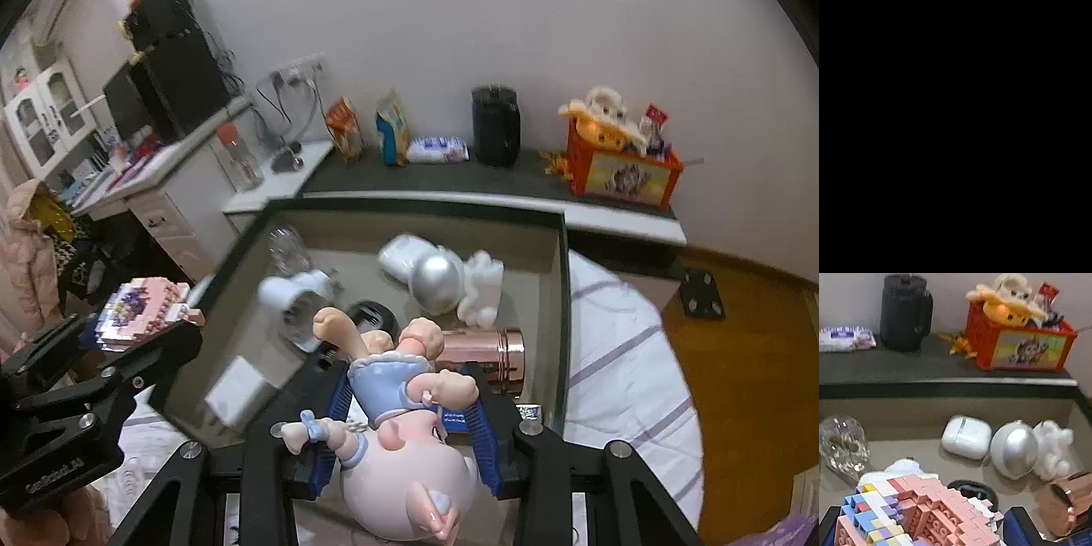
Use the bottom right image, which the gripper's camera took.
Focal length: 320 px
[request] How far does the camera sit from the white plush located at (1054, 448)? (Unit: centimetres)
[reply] I'd estimate 26.1 centimetres.
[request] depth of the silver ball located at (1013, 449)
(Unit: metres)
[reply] 0.262 metres from the camera.
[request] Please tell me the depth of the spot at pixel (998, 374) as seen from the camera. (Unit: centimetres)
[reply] Approximately 99.0 centimetres.
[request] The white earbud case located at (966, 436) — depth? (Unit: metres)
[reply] Approximately 0.283 metres.
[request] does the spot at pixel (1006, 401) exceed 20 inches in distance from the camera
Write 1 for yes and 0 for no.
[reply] 0
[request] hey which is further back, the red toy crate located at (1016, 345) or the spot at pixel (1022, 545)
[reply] Farther: the red toy crate located at (1016, 345)
